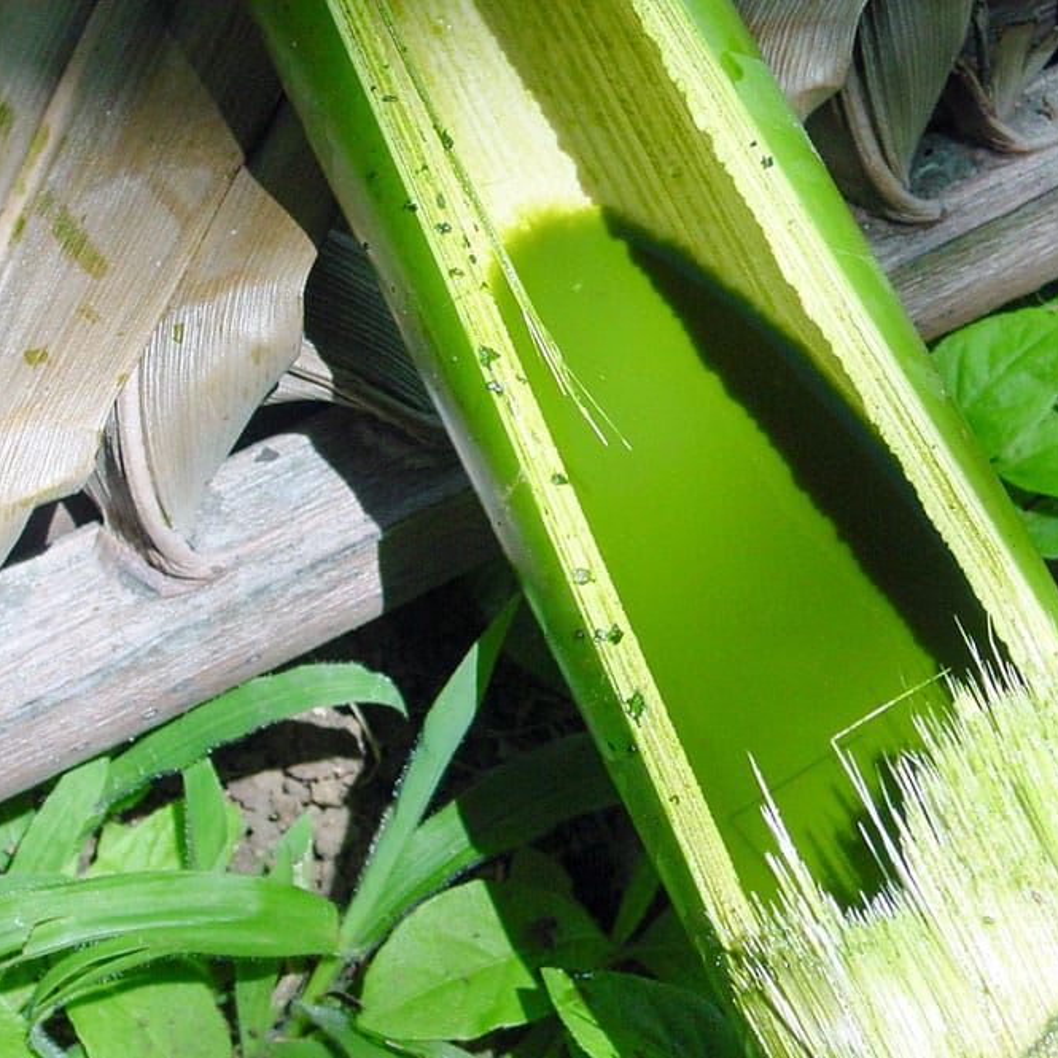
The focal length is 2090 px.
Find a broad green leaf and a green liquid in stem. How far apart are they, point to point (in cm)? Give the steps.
Broad green leaf: pixel (148, 917), depth ≈ 41.7 cm
Green liquid in stem: pixel (742, 535), depth ≈ 37.9 cm
Difference across the image ≈ 14.0 cm
Depth difference = 41.7 − 37.9 = 3.8 cm
Total distance = √(difference across the image² + depth difference²) = √(14.0² + 3.8²) = 14.5 cm
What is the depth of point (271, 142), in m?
0.394
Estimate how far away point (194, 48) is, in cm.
38.4
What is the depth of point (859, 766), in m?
0.362
